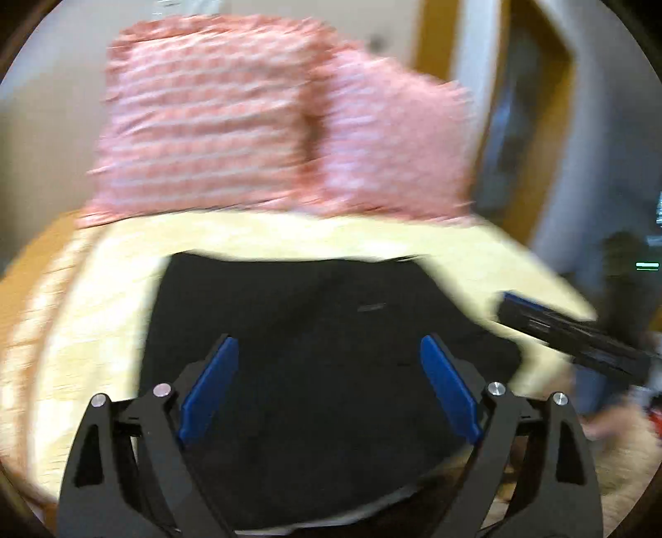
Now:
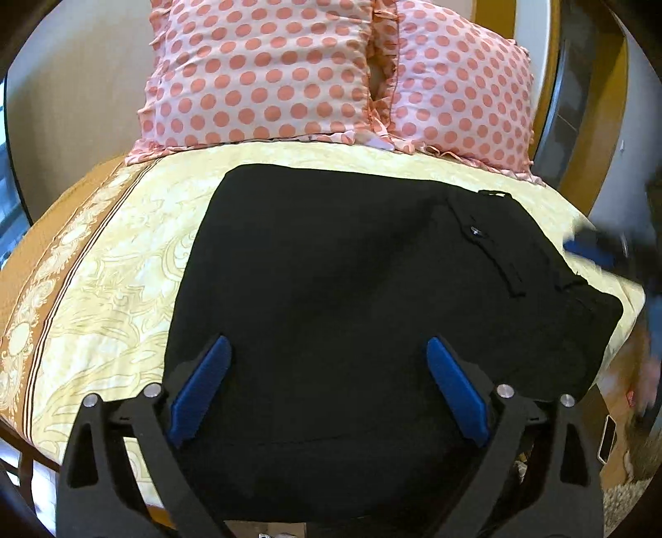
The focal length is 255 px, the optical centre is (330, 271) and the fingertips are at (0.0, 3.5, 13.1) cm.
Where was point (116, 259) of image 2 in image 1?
[83, 335]
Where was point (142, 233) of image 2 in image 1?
[101, 311]
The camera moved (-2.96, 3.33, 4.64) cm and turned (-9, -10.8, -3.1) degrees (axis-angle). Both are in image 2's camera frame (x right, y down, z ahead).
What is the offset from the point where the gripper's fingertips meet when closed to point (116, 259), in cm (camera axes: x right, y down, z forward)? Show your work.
Match in image 1: (83, 335)
Lens distortion: too large to triangulate
Estimated depth: about 16.0 cm
Right of the camera: about -18.3 cm
Down from the camera: about -1.0 cm
From the fingertips = (right, down, depth) - fingertips = (-18.3, -1.0, 16.0) - (0.0, 3.5, 13.1) = (-18.3, -4.5, 2.9) cm
If I closed now, would that point be between the fingertips? no
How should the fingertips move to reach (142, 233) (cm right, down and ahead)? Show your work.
Match in image 1: (101, 311)
Lens distortion: too large to triangulate
Estimated depth: about 18.8 cm
Right of the camera: about -17.5 cm
Down from the camera: about -3.6 cm
From the fingertips = (right, down, depth) - fingertips = (-17.5, -3.6, 18.8) - (0.0, 3.5, 13.1) = (-17.5, -7.1, 5.7) cm
If I closed now, would that point be between the fingertips? no
